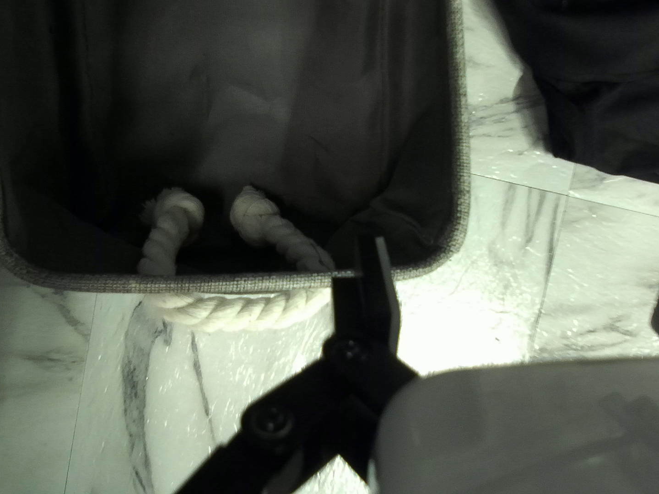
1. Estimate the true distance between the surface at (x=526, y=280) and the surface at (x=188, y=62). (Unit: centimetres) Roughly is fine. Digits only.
28
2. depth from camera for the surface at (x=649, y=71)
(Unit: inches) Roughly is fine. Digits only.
13
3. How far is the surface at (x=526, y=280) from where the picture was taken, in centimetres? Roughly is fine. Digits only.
37
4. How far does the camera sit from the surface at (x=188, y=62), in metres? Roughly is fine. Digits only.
0.30
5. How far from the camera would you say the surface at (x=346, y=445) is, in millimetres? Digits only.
104
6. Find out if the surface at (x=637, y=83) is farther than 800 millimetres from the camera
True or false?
false
